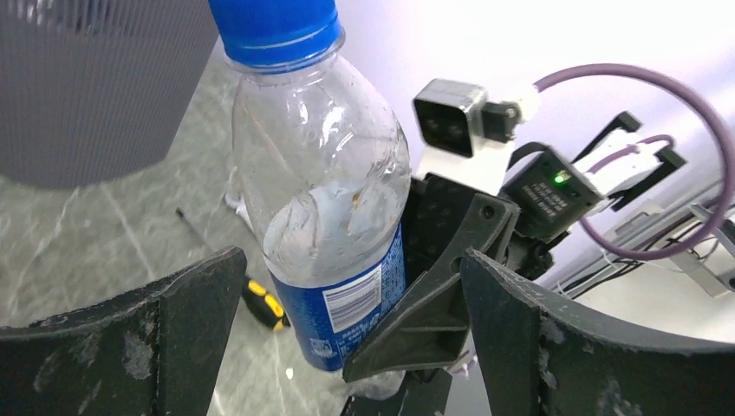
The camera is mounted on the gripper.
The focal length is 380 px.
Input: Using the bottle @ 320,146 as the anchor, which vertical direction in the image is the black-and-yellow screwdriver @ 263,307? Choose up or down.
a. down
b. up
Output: a. down
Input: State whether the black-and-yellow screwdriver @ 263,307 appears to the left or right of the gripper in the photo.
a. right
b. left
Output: b. left
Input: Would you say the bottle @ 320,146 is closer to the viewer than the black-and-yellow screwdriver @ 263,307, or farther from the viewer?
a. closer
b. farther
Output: a. closer
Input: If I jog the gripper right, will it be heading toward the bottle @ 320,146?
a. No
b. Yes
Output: a. No
